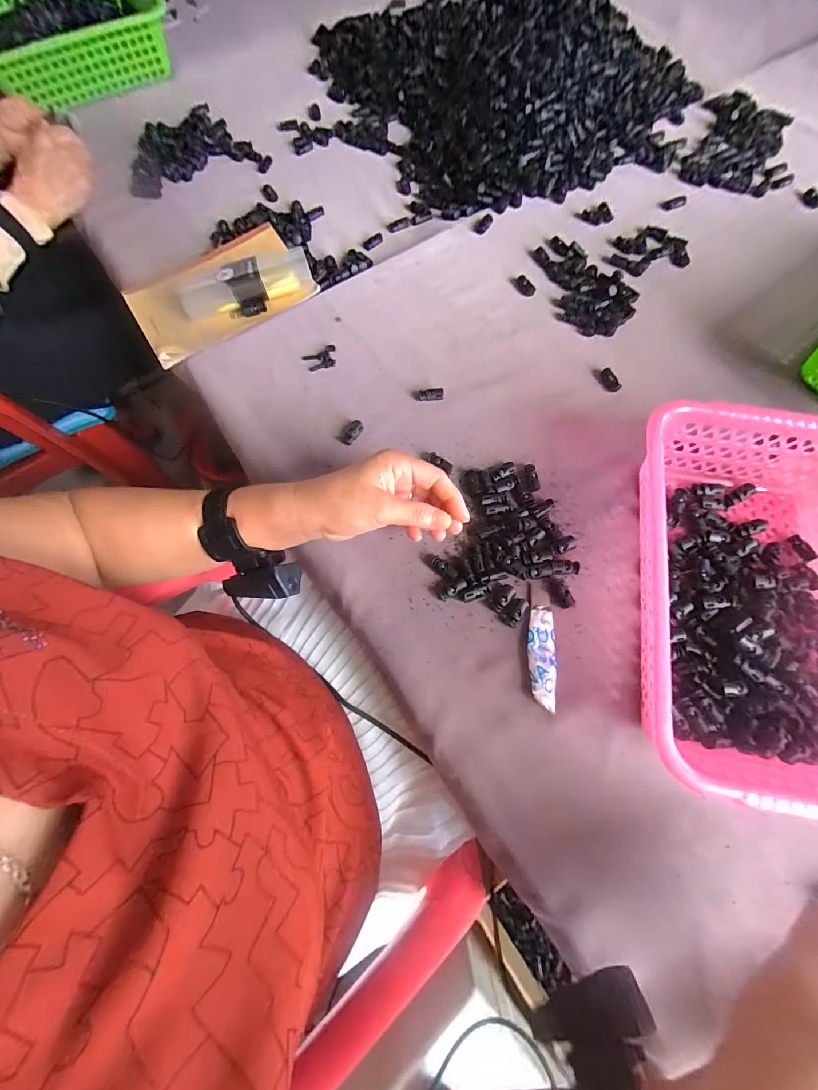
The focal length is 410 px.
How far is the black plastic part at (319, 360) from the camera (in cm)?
46.5
